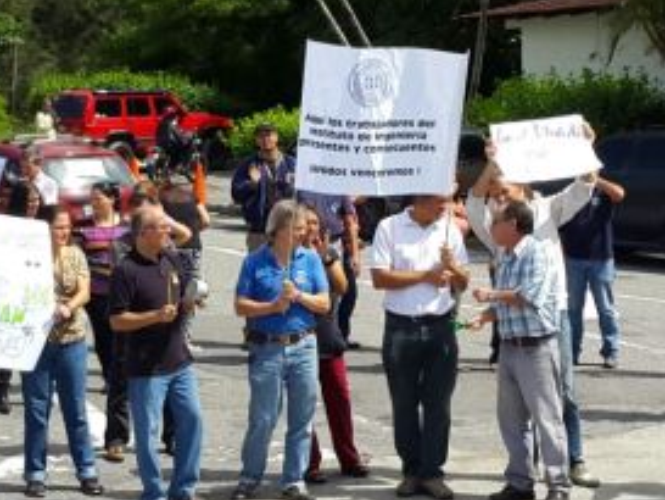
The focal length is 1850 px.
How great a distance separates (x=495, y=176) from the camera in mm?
11263

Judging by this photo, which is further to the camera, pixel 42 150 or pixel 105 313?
pixel 42 150

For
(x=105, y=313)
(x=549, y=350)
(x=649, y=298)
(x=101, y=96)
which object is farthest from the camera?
(x=101, y=96)

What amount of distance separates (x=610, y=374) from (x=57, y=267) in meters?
5.91

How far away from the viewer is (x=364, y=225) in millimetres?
23933

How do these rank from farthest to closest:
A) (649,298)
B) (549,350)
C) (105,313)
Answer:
(649,298)
(105,313)
(549,350)

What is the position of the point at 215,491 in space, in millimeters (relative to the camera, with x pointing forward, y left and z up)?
(10826, 685, -1413)

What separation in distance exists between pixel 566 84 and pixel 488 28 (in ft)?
34.2

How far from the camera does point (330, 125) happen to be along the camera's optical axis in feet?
34.5

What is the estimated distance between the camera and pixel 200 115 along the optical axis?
42.3 m

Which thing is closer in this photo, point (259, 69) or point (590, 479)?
point (590, 479)

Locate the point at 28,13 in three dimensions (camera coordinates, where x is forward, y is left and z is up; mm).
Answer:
(72325, 12009, 9329)

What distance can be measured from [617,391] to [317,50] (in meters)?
4.93

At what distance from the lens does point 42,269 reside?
10.3 m

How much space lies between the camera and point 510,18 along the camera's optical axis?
119 ft

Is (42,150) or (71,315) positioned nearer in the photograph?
(71,315)

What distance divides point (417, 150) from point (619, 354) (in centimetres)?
593

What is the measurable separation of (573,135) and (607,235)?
360cm

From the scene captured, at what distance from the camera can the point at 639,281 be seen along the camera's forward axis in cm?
2182

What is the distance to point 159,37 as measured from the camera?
4915 cm

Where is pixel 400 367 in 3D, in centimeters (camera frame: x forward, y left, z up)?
(1054, -39, -66)

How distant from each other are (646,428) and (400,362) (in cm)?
300

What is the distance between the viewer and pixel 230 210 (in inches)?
1269
